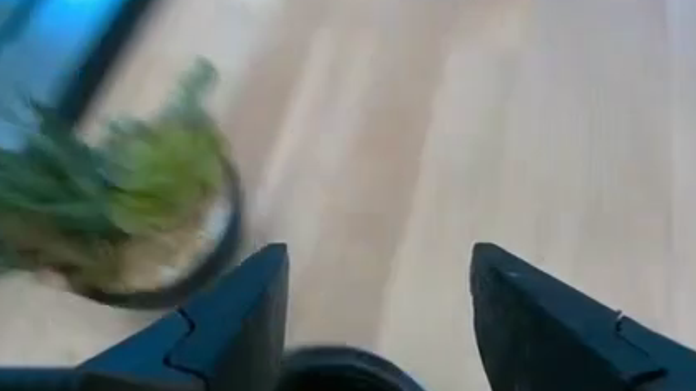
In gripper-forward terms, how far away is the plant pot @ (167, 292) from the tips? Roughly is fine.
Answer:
Approx. 5 inches.
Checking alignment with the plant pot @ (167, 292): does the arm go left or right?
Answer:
Left, that's it.
